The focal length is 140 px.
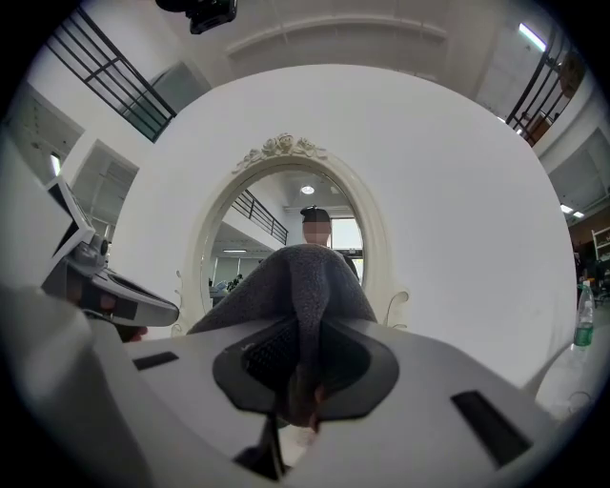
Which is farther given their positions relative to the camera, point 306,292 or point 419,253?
point 419,253

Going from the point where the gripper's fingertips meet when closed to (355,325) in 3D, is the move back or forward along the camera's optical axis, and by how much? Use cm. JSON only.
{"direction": "back", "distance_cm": 2.6}

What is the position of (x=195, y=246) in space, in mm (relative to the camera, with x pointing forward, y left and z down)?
(365, 334, 12)

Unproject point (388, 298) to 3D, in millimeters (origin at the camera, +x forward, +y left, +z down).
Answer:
(231, -144, 102)

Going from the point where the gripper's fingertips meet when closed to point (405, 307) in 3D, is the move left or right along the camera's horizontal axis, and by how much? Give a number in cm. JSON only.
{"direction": "right", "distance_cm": 18.3}

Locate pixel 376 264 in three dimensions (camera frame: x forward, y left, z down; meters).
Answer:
(0.252, -0.125, 0.041)

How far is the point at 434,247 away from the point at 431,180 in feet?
0.567

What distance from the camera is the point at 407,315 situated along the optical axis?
21.6 cm

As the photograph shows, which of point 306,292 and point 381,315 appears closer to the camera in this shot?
point 306,292

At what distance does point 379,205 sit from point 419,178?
140 mm

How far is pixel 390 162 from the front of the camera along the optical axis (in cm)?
30.7

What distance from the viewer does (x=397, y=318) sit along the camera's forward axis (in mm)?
218

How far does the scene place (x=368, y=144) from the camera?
333mm

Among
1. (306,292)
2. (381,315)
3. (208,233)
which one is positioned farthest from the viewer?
(208,233)

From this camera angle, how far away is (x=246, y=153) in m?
0.411

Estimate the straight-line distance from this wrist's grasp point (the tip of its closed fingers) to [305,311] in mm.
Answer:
17

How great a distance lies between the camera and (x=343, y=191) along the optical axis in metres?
0.335

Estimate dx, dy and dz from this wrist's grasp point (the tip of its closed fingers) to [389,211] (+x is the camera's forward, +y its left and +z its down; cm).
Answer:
(16.8, -17.5, -11.8)

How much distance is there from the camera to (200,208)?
1.322 ft

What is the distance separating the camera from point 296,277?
0.326 ft

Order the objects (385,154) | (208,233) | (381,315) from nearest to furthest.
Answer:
(381,315) < (385,154) < (208,233)

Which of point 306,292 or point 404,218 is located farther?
point 404,218

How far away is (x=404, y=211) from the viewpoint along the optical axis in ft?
0.880

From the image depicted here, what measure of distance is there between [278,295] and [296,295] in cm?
1.5

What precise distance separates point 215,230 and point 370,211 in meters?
0.463

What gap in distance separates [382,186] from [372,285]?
217 millimetres

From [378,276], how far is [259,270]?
222 mm
